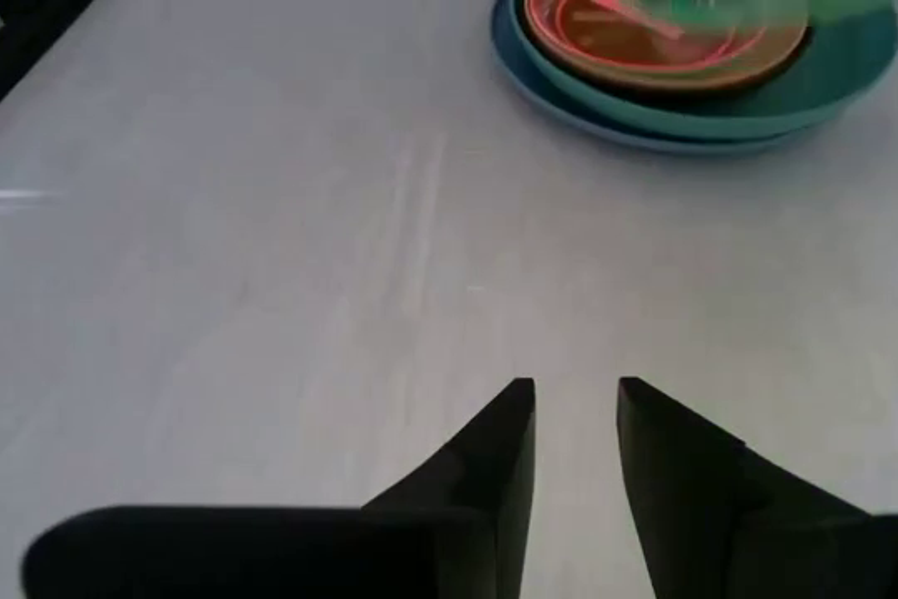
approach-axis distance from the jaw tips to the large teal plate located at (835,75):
0.254 m
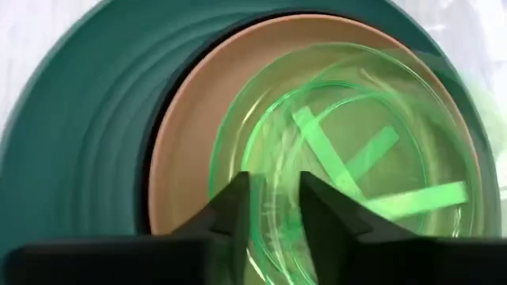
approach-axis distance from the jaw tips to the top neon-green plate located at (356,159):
0.048 m
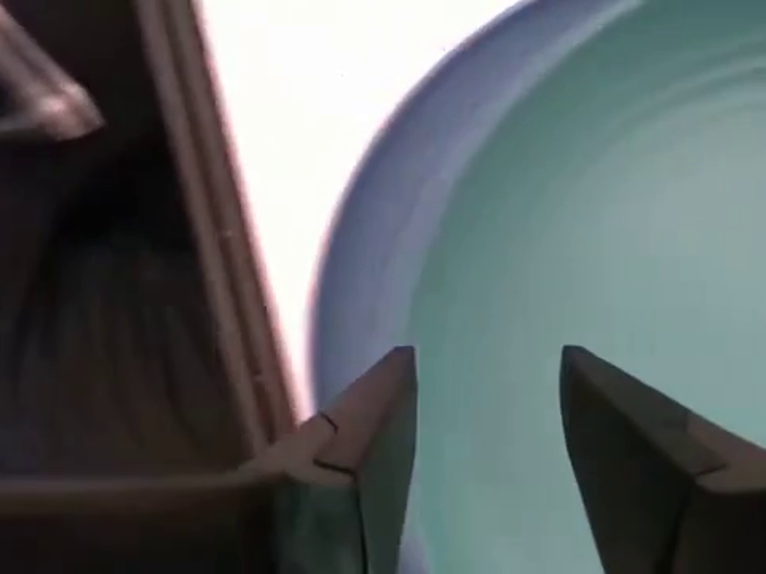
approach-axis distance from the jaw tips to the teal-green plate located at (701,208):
0.076 m
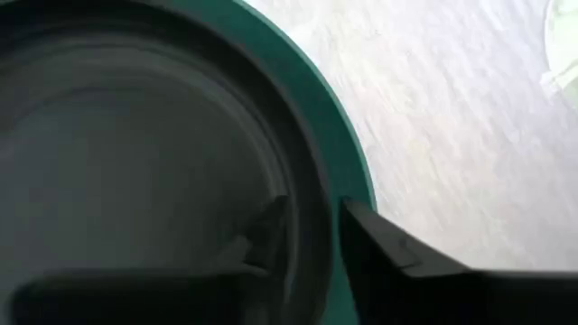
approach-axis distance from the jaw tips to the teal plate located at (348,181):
0.031 m
